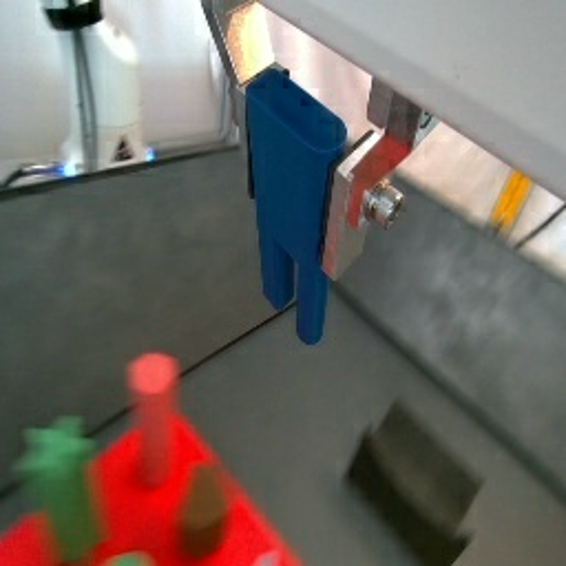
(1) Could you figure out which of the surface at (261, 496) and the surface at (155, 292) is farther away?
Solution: Of the surface at (261, 496) and the surface at (155, 292), the more distant from the viewpoint is the surface at (155, 292).
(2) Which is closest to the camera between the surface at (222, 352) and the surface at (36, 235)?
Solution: Between the surface at (222, 352) and the surface at (36, 235), the one that comes first in depth is the surface at (36, 235).
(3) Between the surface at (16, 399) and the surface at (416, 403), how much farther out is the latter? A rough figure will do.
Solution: Measured from the camera, the surface at (416, 403) sits behind the surface at (16, 399) by 17 cm.
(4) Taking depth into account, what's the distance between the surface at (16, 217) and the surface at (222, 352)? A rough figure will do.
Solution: The surface at (16, 217) and the surface at (222, 352) sit about 27 cm from each other.
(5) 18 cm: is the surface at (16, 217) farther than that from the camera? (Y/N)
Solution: Y.
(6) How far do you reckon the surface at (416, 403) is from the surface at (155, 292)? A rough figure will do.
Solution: A string stretched from the surface at (416, 403) to the surface at (155, 292) would measure 39 cm.
